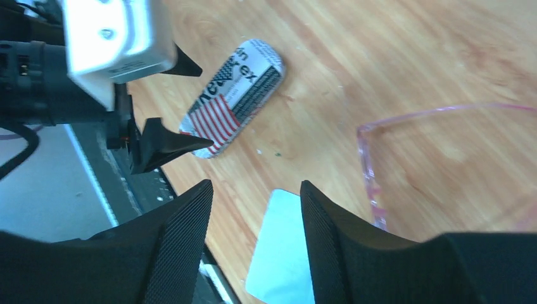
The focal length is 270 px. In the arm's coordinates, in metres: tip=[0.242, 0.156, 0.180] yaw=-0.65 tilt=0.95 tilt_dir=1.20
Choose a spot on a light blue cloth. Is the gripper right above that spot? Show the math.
Light blue cloth: at (278, 278)
Going straight down, the gripper lands at: (315, 173)
Error right in the picture ≈ -0.044 m
Error up in the picture ≈ -0.127 m
Picture right, in the arm's axes = (cos(yaw), sin(yaw)) = (cos(-0.65), sin(-0.65)) = (0.796, -0.605)
Picture up, in the arm's axes = (-sin(yaw), cos(yaw)) = (0.605, 0.796)
Move = error right × picture right + error up × picture up = -0.044 × (0.796, -0.605) + (-0.127) × (0.605, 0.796) = (-0.112, -0.074) m
Goal = tip + move = (0.242, 0.156) + (-0.112, -0.074) = (0.130, 0.082) m
Length of the move = √((-0.112)² + (-0.074)²) = 0.134 m
Lined up (within 0.02 m)? 0.134 ≥ 0.02, so no
